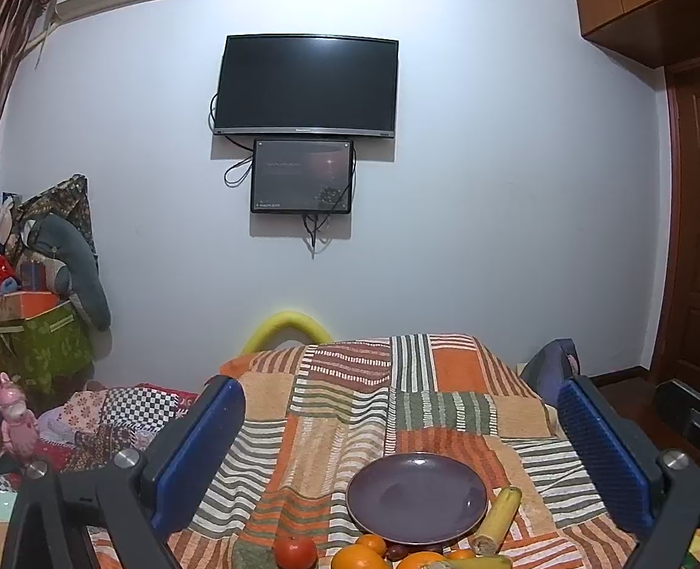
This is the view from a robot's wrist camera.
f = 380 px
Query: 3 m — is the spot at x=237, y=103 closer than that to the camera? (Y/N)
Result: Y.
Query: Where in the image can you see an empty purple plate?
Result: x=416, y=500
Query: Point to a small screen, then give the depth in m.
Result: x=303, y=174, 1.37 m
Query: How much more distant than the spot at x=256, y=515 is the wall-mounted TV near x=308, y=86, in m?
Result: Roughly 0.90 m.
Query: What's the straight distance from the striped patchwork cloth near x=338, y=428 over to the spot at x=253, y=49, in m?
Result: Around 1.38 m.
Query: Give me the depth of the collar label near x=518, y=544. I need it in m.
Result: I can't tell, because I don't see any collar label.
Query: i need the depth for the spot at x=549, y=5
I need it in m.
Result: I'd estimate 1.37 m.
